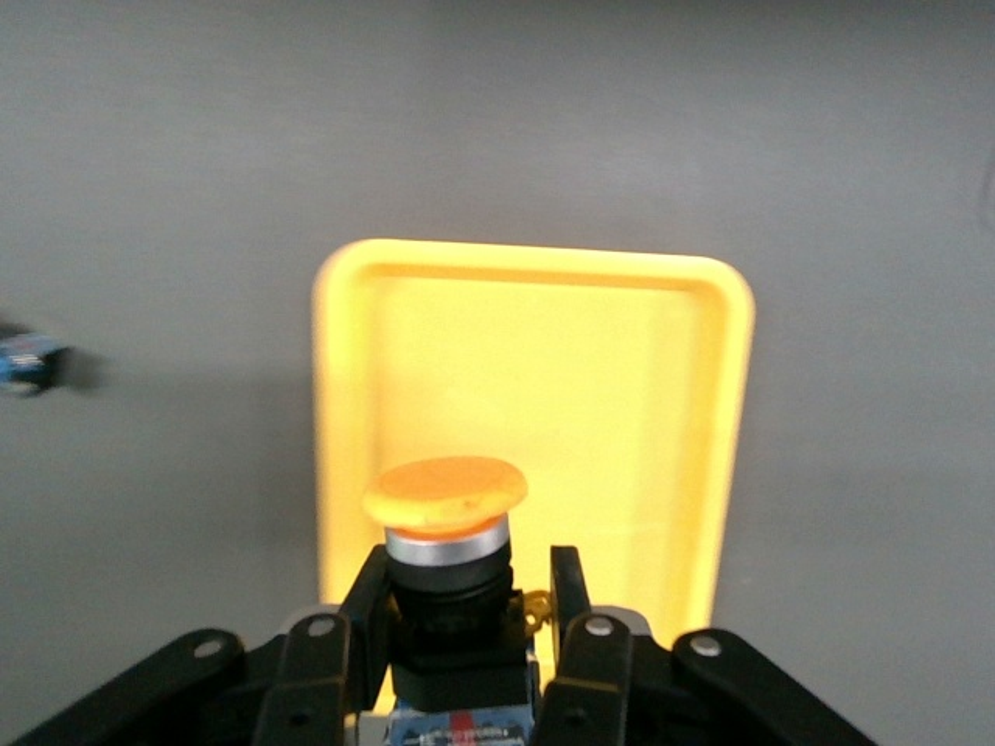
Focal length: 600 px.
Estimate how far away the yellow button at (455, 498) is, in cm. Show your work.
Physical size: about 3.5 cm
Edge pixels: (364, 498), (523, 498)
Size in pixels = 523 - 364 = 159 px
Depth = focal length * physical size / size in pixels = 600 * 3.5 / 159 = 13.2 cm
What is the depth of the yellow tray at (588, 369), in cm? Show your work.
Physical size: about 27.2 cm
Edge pixels: (316, 404), (732, 457)
Size in pixels = sqrt((732 - 316)^2 + (457 - 404)^2) = 419 px
Depth = focal length * physical size / size in pixels = 600 * 27.2 / 419 = 38.9 cm
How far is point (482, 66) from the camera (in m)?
0.364
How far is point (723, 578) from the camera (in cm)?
45.0
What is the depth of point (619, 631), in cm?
11.5
